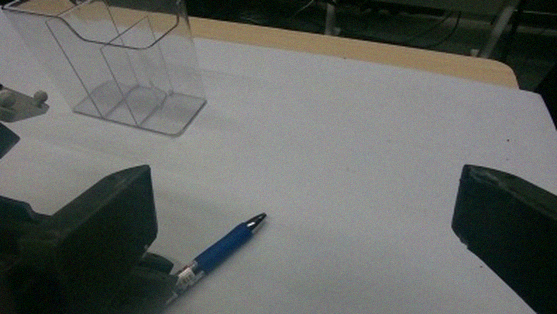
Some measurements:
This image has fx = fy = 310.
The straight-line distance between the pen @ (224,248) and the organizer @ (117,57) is 0.159 m.
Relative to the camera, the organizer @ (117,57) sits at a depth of 0.222 m.
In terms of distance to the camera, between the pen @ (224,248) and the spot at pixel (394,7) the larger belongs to the spot at pixel (394,7).
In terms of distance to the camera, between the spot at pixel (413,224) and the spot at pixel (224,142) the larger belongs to the spot at pixel (224,142).
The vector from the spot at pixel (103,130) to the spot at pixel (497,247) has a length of 0.303 m.
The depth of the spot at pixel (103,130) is 0.281 m.
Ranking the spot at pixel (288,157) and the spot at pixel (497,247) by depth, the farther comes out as the spot at pixel (288,157).
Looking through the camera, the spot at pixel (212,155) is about 0.258 m away.
